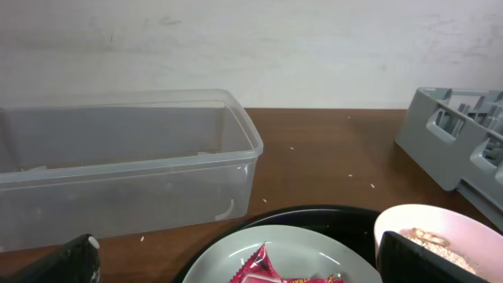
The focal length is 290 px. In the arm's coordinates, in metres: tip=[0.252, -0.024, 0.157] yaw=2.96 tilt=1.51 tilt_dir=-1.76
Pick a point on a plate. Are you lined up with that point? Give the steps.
Plate: pixel (222, 262)
Where the gripper would land if lowered straight down: below the picture
Error right in the picture ≈ -0.007 m
Error up in the picture ≈ 0.119 m
Picture right, in the arm's axes = (cos(yaw), sin(yaw)) = (cos(2.96), sin(2.96)) = (-0.984, 0.181)
Picture up, in the arm's axes = (-sin(yaw), cos(yaw)) = (-0.181, -0.984)
Move = error right × picture right + error up × picture up = -0.007 × (-0.984, 0.181) + 0.119 × (-0.181, -0.984) = (-0.015, -0.118) m
Target = tip + move = (0.252, -0.024) + (-0.015, -0.118) = (0.237, -0.142) m
Length of the move = √((-0.015)² + (-0.118)²) = 0.119 m
Lined up (within 0.02 m)? 0.119 ≥ 0.02, so no
